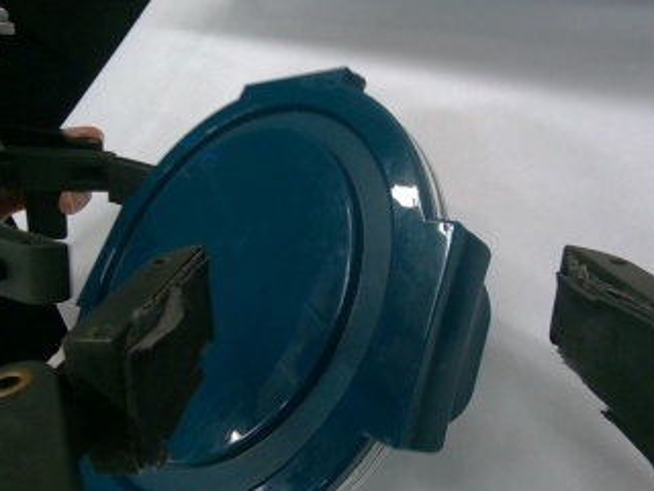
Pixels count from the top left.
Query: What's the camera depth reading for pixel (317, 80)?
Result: 5.8in
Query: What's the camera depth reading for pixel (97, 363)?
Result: 2.5in
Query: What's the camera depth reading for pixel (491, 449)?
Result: 5.6in
